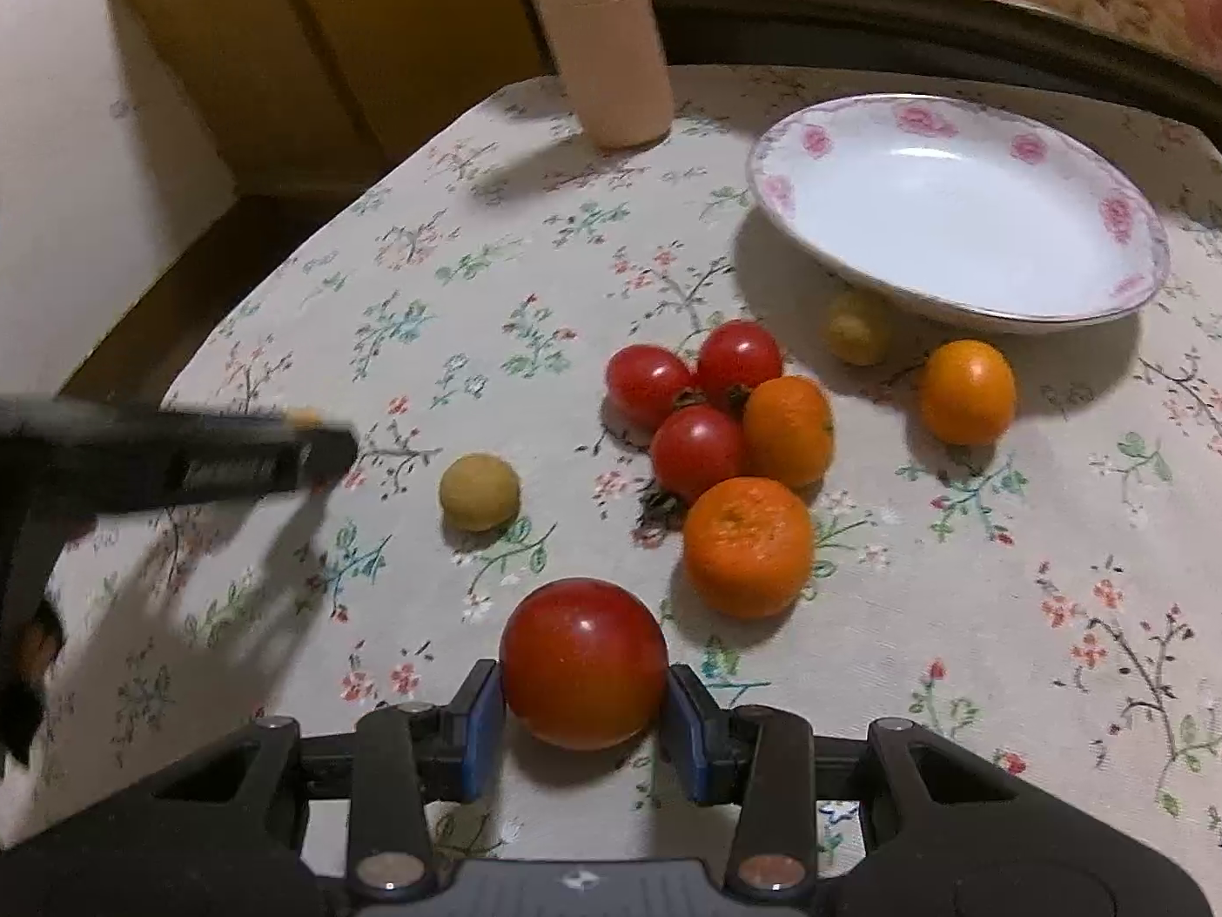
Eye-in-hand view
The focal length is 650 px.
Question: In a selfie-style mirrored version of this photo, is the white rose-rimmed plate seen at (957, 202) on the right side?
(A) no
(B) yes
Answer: A

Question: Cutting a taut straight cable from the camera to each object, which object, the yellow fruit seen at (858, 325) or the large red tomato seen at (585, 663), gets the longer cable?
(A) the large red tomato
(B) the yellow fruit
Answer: B

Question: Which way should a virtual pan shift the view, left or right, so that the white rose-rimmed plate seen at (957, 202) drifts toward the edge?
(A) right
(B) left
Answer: B

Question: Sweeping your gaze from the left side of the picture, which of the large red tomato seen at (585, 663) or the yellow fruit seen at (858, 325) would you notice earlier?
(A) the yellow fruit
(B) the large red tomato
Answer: B

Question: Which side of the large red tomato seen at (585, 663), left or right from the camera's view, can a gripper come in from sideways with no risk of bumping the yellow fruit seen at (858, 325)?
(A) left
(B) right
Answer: A

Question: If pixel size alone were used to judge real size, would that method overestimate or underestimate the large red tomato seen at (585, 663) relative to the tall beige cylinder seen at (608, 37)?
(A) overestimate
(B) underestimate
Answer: A

